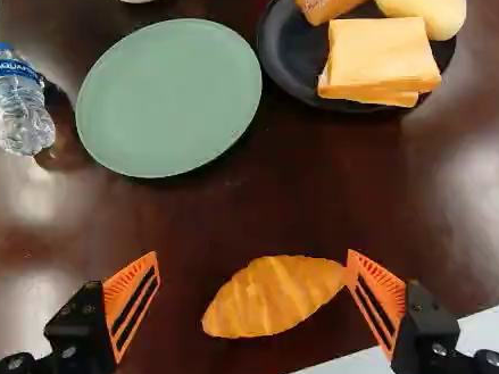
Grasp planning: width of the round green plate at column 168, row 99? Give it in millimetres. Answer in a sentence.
Side to side, the width of the round green plate at column 168, row 99 is about 253 mm.
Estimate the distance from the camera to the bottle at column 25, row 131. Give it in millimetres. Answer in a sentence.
In this image, the depth of the bottle at column 25, row 131 is roughly 339 mm.
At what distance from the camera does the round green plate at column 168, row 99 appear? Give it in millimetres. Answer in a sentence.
The round green plate at column 168, row 99 has a depth from the camera of 374 mm.
